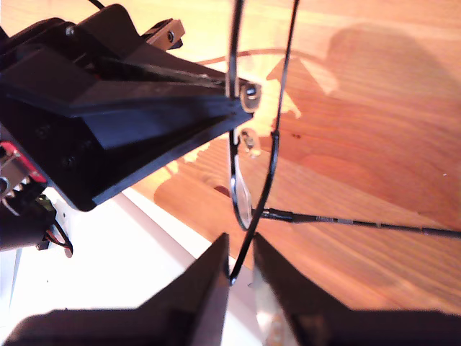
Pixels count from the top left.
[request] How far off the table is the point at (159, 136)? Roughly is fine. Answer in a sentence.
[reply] Its height is 4 inches.
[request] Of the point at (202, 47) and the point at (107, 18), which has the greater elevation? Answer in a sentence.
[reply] The point at (107, 18) is higher.
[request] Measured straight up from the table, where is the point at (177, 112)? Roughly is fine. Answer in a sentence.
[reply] Its height is 5 inches.
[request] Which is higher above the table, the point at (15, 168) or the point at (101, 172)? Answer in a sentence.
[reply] The point at (15, 168) is higher.
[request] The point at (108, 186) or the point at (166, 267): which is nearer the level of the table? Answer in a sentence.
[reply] The point at (166, 267) is lower.
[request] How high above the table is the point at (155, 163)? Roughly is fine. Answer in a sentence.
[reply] It's 4 inches up.
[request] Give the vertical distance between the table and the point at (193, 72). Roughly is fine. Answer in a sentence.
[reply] Its height is 4 inches.
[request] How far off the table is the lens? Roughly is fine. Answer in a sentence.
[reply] The camera is at 8 inches.
